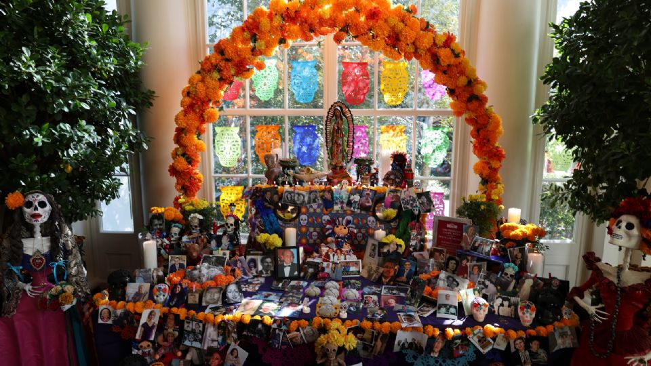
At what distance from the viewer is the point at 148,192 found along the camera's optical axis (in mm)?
4234

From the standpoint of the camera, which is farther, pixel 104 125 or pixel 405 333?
pixel 104 125

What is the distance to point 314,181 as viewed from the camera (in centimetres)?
366

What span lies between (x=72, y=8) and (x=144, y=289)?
6.90ft

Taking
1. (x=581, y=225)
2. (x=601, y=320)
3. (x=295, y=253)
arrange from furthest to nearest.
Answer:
(x=581, y=225), (x=295, y=253), (x=601, y=320)

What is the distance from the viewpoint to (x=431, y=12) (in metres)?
4.09

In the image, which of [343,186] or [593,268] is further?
[343,186]

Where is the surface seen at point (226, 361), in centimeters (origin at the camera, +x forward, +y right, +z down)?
(280, -66, 120)

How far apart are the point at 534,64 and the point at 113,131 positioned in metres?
3.77

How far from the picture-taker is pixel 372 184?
360 centimetres

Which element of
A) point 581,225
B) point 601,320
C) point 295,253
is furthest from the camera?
point 581,225

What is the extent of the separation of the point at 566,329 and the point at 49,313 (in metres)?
3.43

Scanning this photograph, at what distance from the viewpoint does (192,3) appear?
4223 mm

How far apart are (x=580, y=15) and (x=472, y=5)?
1408 mm

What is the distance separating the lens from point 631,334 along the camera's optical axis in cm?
240

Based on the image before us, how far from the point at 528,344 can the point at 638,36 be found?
1894 millimetres

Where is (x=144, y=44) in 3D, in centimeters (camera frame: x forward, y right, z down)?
(369, -160, -122)

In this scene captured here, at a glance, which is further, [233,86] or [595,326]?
[233,86]

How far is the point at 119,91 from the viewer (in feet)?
12.1

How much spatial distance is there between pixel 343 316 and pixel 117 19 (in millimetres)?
3069

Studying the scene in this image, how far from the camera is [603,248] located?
399cm

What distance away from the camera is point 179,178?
3814 mm

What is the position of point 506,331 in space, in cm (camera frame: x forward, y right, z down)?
(261, 113, 93)
